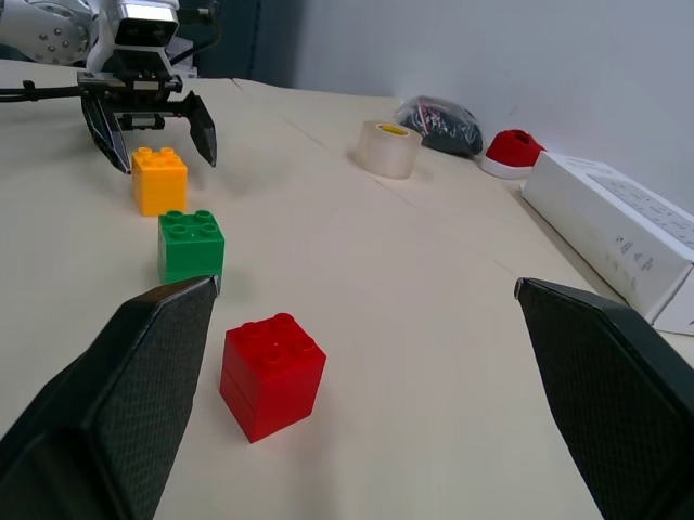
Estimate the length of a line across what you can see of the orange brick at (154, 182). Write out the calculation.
Real size: about 3.6 cm
Opposite edges: (133, 182), (187, 182)
Size in pixels = 187 - 133 = 54 px
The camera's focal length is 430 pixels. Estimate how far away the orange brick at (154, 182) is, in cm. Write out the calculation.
Distance from the camera = focal length * real size / size in pixels = 430 * 3.6 / 54 = 28.7 cm
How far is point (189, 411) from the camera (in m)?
0.083
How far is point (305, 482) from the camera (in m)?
0.166
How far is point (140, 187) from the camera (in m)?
0.295
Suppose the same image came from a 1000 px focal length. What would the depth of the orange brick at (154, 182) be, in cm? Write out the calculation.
Distance from the camera = focal length * real size / size in pixels = 1000 * 3.6 / 54 = 66.7 cm
